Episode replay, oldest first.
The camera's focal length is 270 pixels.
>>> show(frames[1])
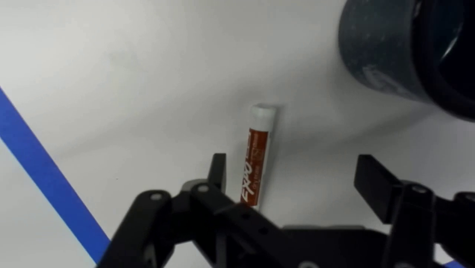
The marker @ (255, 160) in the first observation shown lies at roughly 209 millimetres from the camera.
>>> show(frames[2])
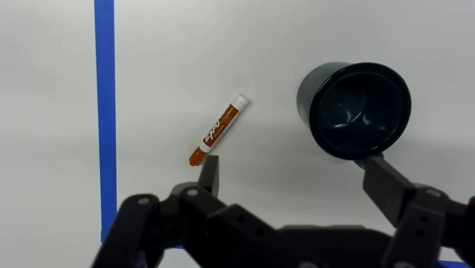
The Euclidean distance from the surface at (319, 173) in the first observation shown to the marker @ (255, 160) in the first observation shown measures 66 millimetres.
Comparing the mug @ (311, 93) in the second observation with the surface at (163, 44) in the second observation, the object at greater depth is the surface at (163, 44) in the second observation.
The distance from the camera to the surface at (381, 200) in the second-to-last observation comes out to 134 millimetres.
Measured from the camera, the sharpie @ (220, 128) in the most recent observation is 353 millimetres away.
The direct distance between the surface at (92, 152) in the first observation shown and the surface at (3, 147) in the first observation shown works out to 64 millimetres.
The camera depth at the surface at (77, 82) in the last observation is 355 millimetres.
